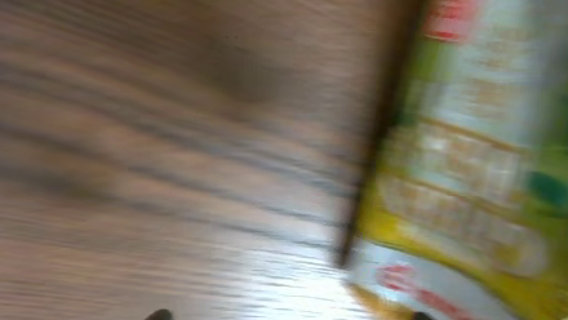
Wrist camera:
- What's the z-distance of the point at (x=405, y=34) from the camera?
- around 12.3 centimeters
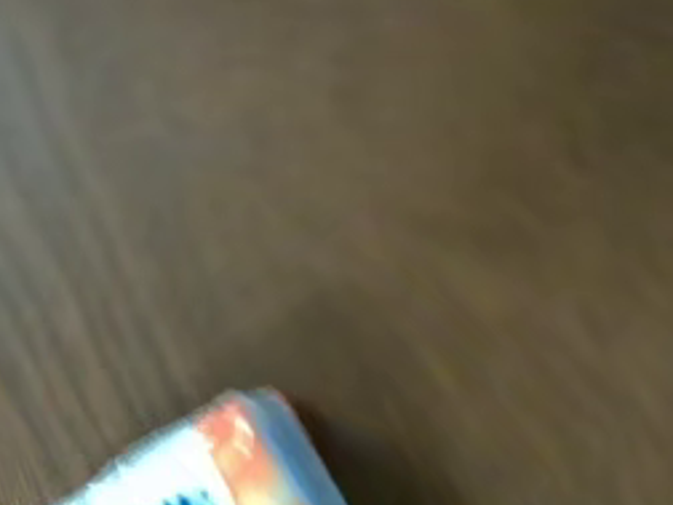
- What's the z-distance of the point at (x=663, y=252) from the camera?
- around 16.2 centimeters
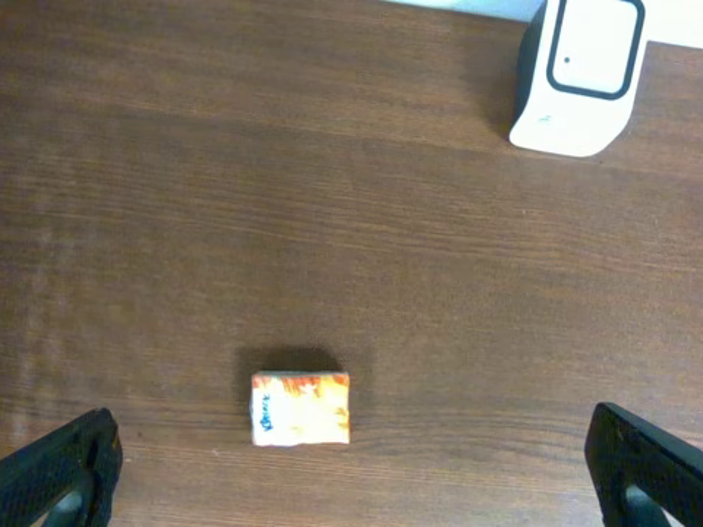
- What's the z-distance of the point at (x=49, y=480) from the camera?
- around 7.7 centimeters
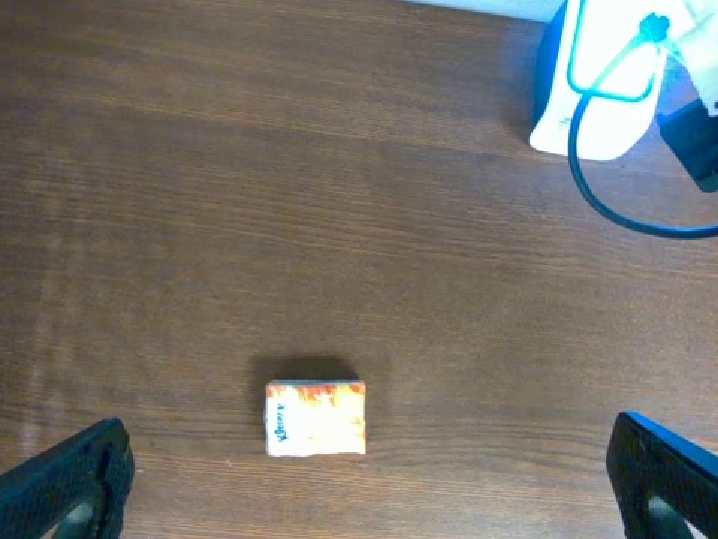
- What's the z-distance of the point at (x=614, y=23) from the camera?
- around 38.4 centimeters
